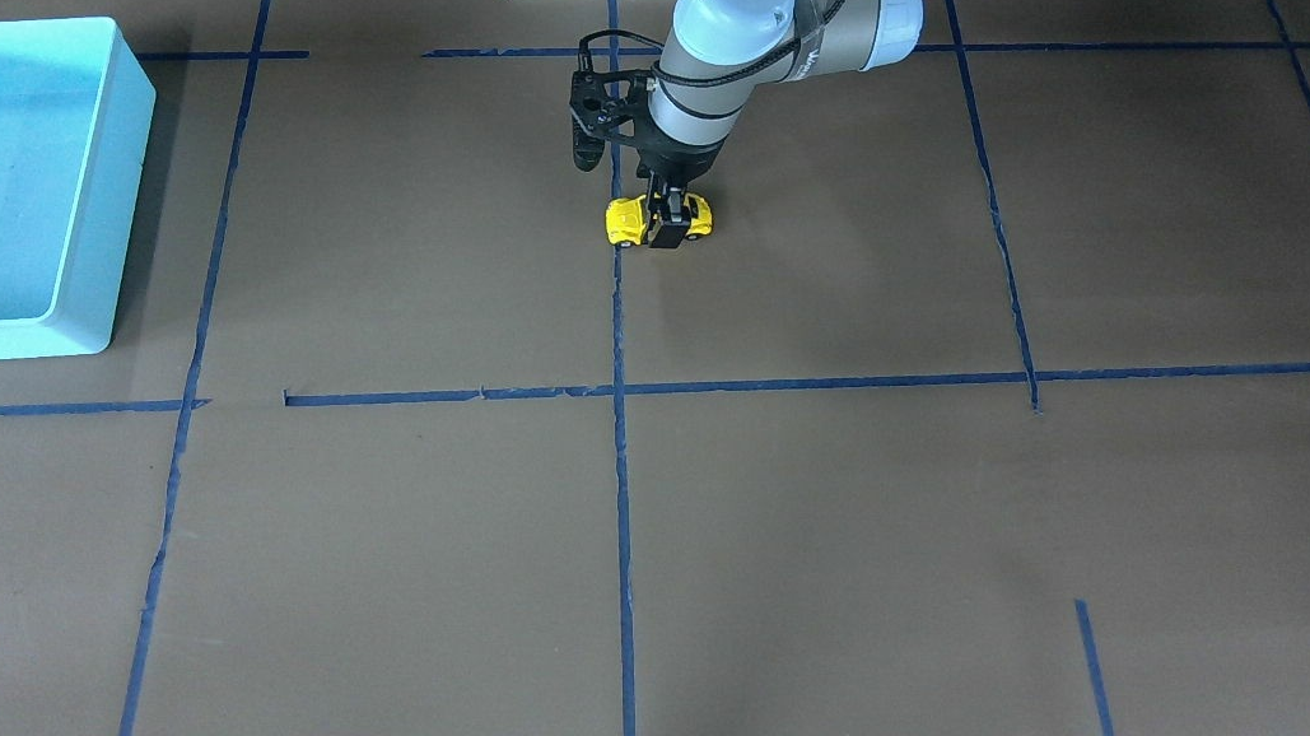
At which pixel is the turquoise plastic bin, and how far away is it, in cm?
(5, 164), 89.6 cm
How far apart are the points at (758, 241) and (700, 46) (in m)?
0.324
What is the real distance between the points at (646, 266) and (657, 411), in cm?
15.1
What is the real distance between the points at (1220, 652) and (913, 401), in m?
0.329
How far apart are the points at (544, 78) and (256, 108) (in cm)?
30.8
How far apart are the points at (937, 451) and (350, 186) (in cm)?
64.3
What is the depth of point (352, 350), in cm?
84.0
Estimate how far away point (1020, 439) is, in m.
0.833
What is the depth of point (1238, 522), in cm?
80.9
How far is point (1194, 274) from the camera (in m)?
0.919
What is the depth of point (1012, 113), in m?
0.987
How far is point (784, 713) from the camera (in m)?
0.726
